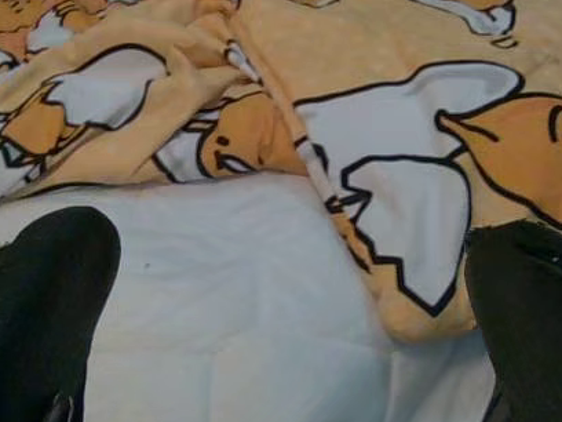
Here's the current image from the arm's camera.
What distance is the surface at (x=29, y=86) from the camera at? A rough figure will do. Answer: Approx. 19 inches.
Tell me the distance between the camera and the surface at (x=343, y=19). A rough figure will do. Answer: Approx. 21 inches.
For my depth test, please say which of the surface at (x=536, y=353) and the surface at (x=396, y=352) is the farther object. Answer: The surface at (x=396, y=352).
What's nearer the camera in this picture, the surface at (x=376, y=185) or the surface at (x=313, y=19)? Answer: The surface at (x=376, y=185).
